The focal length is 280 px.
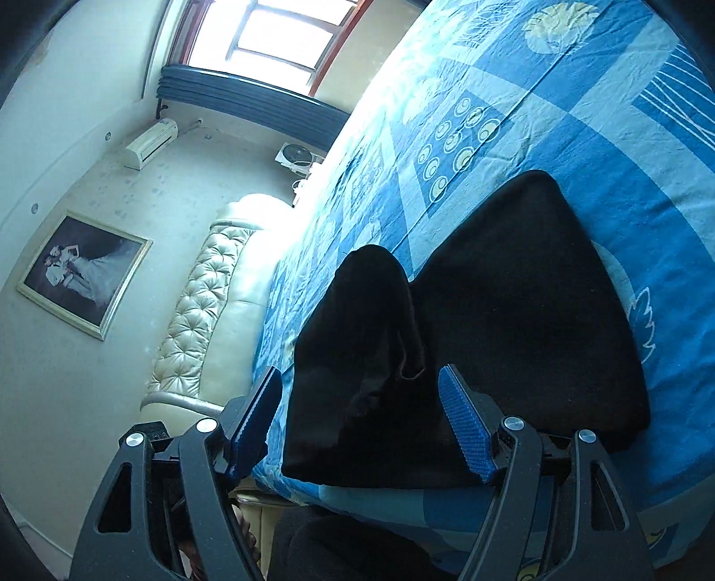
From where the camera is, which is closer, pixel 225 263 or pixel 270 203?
pixel 225 263

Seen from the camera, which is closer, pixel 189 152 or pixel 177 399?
pixel 177 399

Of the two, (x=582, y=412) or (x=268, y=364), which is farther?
(x=268, y=364)

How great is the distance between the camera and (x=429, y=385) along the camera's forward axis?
16.9 centimetres

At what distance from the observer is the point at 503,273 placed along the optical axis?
133 mm

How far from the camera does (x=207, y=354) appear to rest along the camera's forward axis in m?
1.17

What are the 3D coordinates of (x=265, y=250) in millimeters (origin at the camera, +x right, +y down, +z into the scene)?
(-593, -306, 1616)

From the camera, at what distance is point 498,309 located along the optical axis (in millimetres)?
134

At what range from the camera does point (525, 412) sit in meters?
0.10

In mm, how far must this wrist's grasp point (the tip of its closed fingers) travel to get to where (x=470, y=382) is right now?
61

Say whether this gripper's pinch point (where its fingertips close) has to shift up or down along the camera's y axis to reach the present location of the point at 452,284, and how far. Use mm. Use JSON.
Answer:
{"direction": "up", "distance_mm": 46}

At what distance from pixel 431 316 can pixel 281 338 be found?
0.74m

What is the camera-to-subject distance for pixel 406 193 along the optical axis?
353 millimetres

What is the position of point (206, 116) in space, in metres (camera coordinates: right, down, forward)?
(-1.771, -2.108, 2.250)

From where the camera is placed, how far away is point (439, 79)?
1.189 ft

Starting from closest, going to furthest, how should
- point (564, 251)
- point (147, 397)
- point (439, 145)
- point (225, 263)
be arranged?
point (564, 251) → point (439, 145) → point (147, 397) → point (225, 263)

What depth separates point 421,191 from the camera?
0.32 meters

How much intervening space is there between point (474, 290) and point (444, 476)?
11.4 centimetres

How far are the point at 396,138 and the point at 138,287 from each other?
1.75 meters

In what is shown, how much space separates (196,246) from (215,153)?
1305 millimetres

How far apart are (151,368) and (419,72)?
69.11 inches

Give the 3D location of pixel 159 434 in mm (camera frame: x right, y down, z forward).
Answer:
(-199, 133, 191)

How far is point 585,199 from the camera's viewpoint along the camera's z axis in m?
0.12

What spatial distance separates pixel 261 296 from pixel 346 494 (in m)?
1.33

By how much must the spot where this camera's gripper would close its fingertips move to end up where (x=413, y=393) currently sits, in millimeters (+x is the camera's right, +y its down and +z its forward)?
(34, 26, 45)

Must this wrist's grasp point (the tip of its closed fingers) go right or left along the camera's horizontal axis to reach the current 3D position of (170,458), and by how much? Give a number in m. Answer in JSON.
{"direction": "left", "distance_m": 0.059}

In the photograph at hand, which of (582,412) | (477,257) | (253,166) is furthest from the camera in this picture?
(253,166)
